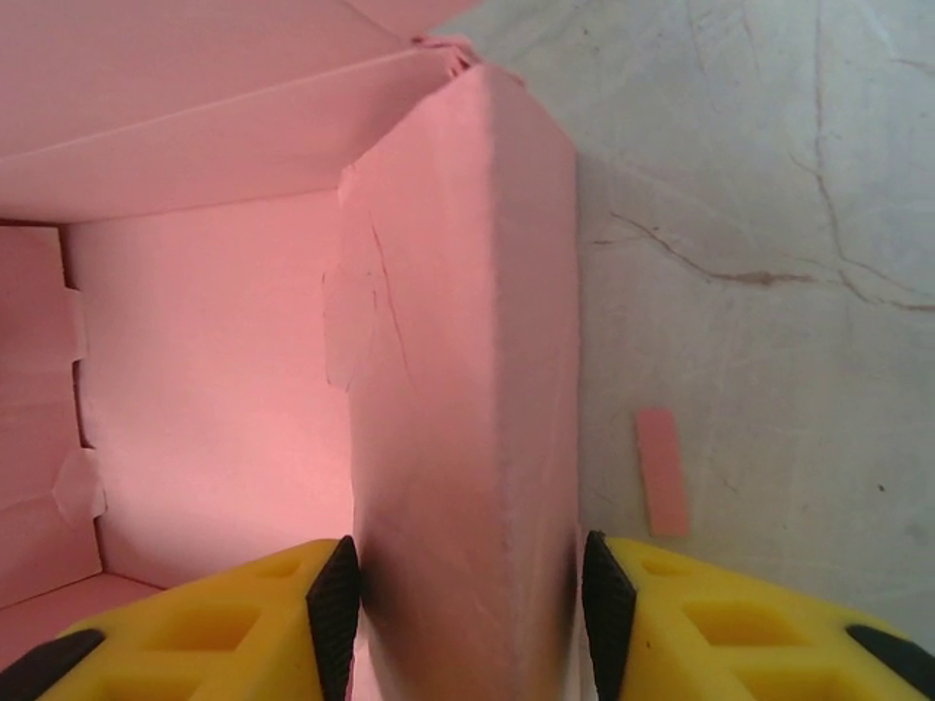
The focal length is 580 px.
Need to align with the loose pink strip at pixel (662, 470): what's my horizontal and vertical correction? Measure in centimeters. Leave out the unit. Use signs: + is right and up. [+3.1, +1.5]
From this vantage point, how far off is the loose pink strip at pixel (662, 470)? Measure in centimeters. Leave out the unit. 9.2
